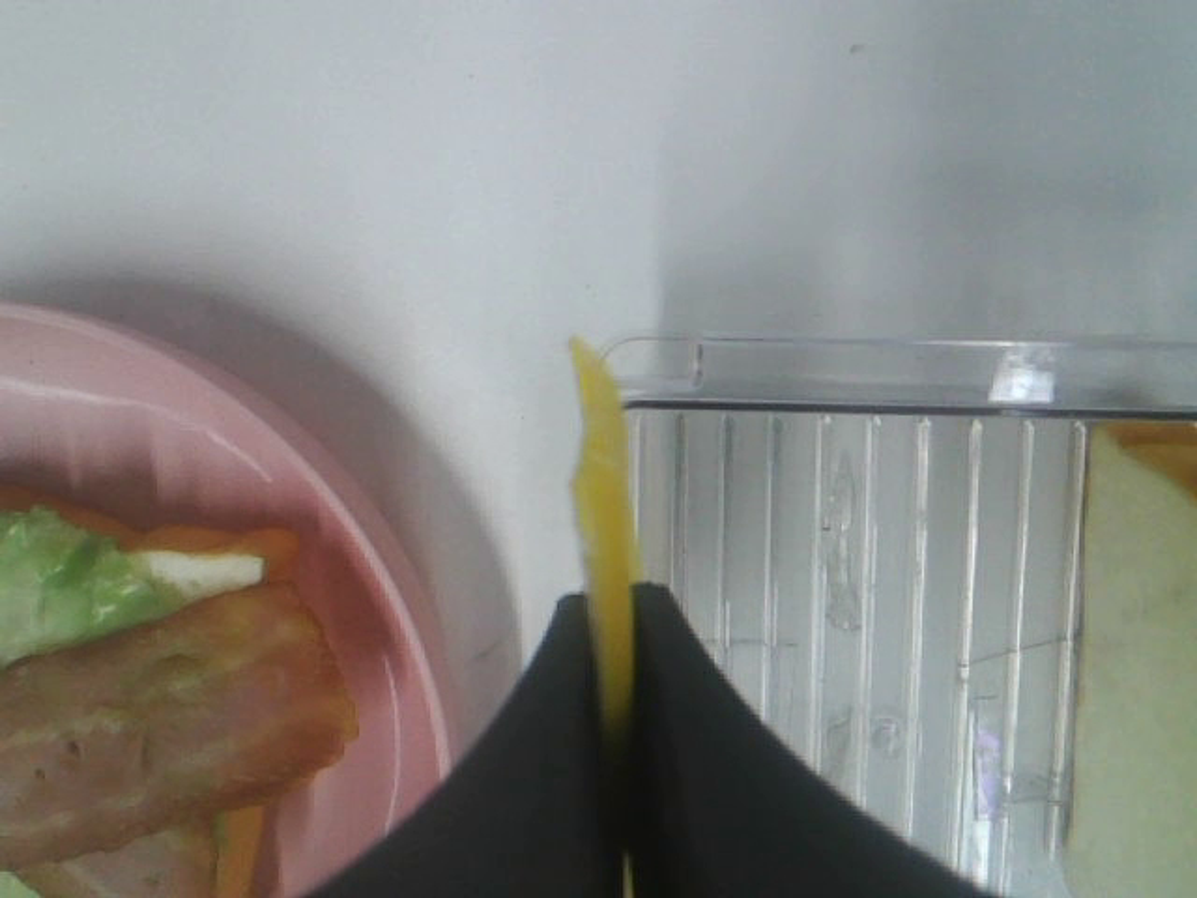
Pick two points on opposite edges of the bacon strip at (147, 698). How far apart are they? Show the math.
True size ≈ 4.3 cm
Opposite edges: (124, 630), (188, 820)
Size in pixels = √((188 − 124)² + (820 − 630)²) = 200 px
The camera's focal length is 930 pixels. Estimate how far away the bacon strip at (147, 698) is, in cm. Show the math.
Distance from the camera = focal length × true size / size in pixels = 930 × 4.3 / 200 = 20.0 cm
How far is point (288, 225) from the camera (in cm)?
22.0
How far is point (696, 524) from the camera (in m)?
0.218
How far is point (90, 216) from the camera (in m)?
0.225
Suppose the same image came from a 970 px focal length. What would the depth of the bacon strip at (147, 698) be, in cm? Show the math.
Distance from the camera = focal length × true size / size in pixels = 970 × 4.3 / 200 = 20.9 cm
